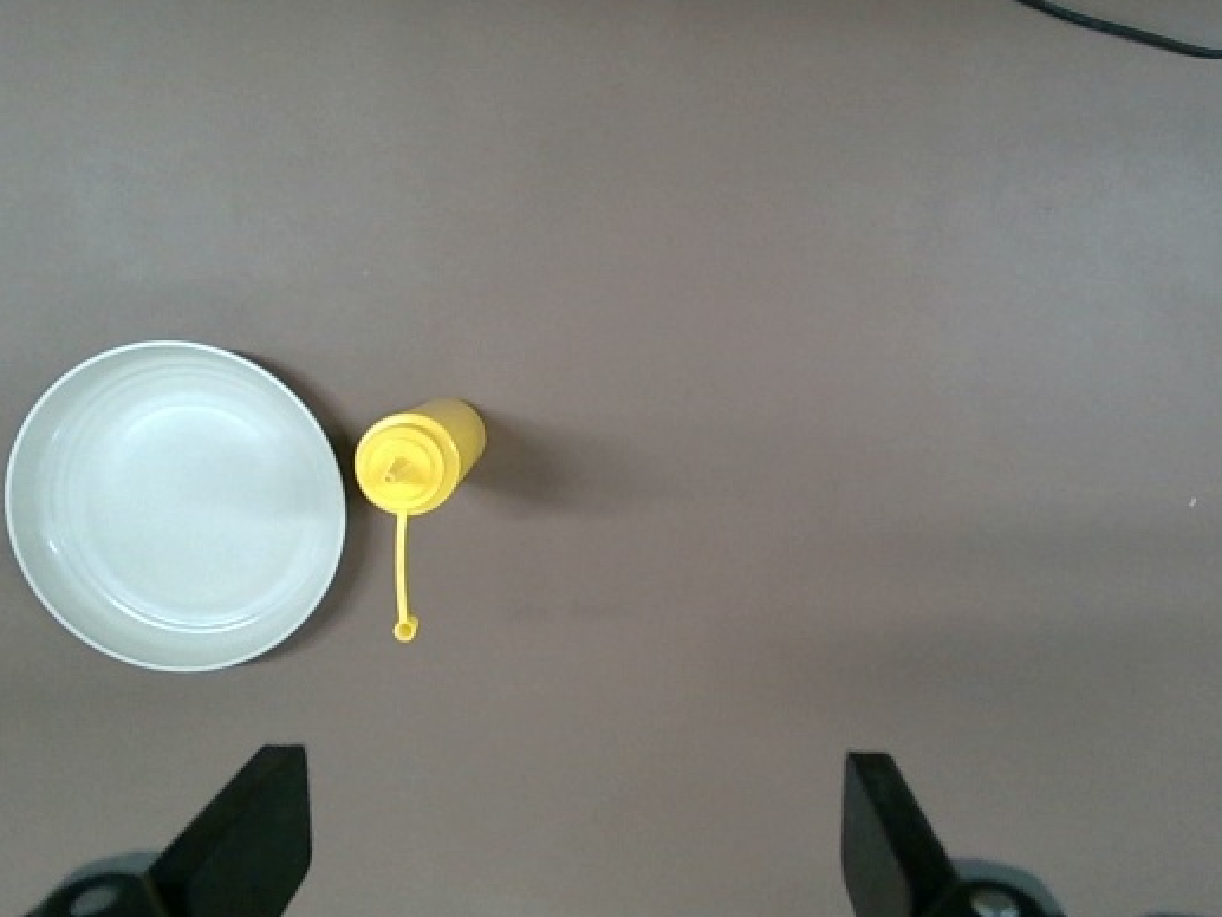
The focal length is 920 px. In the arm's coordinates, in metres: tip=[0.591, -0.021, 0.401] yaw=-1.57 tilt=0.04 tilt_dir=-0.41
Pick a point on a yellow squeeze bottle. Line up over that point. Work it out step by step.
Yellow squeeze bottle: at (414, 457)
Where the gripper would land: (609, 486)
Gap right in the image: about -0.085 m
Gap up in the image: about 0.034 m
Image right, in the arm's axes = (cos(yaw), sin(yaw)) = (cos(-1.57), sin(-1.57)) = (0.001, -1.000)
Image up, in the arm's axes = (-sin(yaw), cos(yaw)) = (1.000, 0.001)
Move = gap right * image right + gap up * image up = -0.085 * (0.001, -1.000) + 0.034 * (1.000, 0.001) = (0.034, 0.085) m
Target = tip + move = (0.591, -0.021) + (0.034, 0.085) = (0.625, 0.064) m
Distance to move = sqrt(0.034^2 + 0.085^2) = 0.092 m
Lined up before the move (within 0.02 m)? 0.092 >= 0.02, so no
